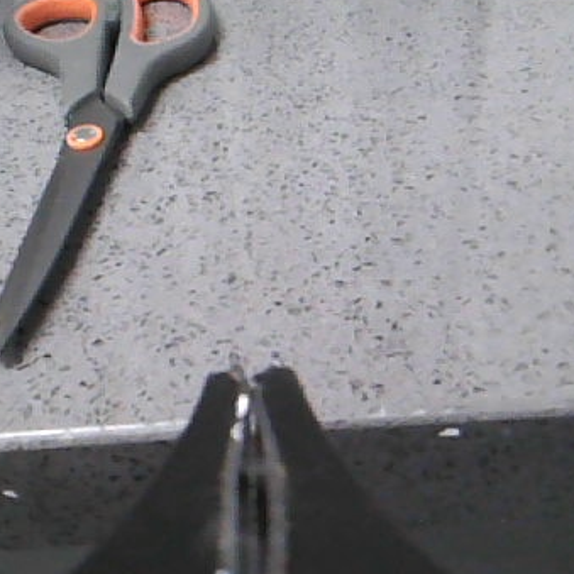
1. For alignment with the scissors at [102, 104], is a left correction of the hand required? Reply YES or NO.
YES
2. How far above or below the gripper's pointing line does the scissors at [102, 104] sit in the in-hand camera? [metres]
Jog 0.009 m up.
